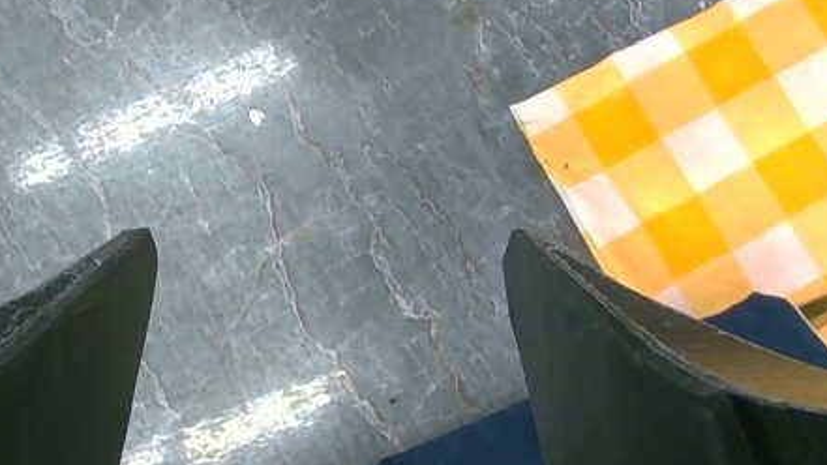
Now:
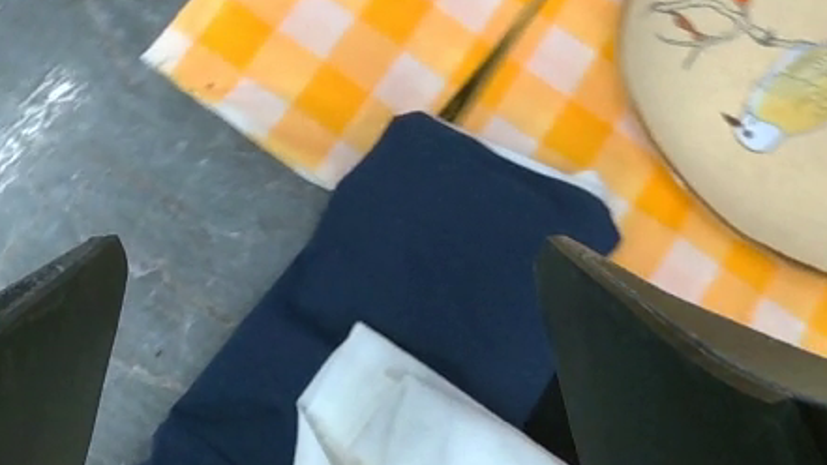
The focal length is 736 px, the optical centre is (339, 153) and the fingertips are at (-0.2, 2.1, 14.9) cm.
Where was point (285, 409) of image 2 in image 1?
out of view
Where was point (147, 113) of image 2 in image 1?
[487, 162]
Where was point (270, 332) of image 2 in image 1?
[512, 443]
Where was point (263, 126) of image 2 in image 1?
[602, 231]
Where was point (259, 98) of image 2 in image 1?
[611, 201]
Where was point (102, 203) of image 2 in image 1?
[405, 228]
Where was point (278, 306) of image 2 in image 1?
[533, 420]
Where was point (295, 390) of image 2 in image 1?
out of view
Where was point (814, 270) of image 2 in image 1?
out of view
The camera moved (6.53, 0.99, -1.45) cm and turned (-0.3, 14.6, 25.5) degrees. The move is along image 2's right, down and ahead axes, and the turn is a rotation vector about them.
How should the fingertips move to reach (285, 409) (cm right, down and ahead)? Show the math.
Match in image 1: out of view, so can't triangulate
Depth by eye ≈ 29.8 cm
Right of the camera = (x - centre x) × depth / focal length = (285 - 339) × 29.8 / 736 = -2.2 cm
Down from the camera = (y - centre y) × depth / focal length = (409 - 153) × 29.8 / 736 = 10.4 cm
Offset = (right, down, depth) - fingertips = (-2.2, 10.4, 29.8) - (-0.2, 2.1, 14.9) = (-2.0, 8.3, 14.9) cm
Between the fingers? no
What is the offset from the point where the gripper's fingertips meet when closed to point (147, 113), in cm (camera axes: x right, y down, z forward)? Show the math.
Match in image 1: (487, 162)
Lens distortion: small
Corrected for the turn = (487, 162) rotated by (0.3, -14.6, -25.5) degrees = (292, 135)
Disparity in x = 292 - 147 = 145 px
Pixels from centre = 292 - 339 = -47 px
Depth = (focal length × move right - pixels from centre × move ahead) / disparity = (736 × 6.53 - (-47) × (-1.45)) / 145 = (4806.08 - 68.15) / 145 = 4737.93 / 145 = 32.7 cm
Right of the camera = (x - centre x) × depth / focal length = (147 - 339) × 32.7 / 736 = -8.5 cm
Down from the camera = (y - centre y) × depth / focal length = (113 - 153) × 32.7 / 736 = -1.8 cm
Offset = (right, down, depth) - fingertips = (-8.5, -1.8, 32.7) - (-0.2, 2.1, 14.9) = (-8.3, -3.9, 17.8) cm
Between the fingers? no
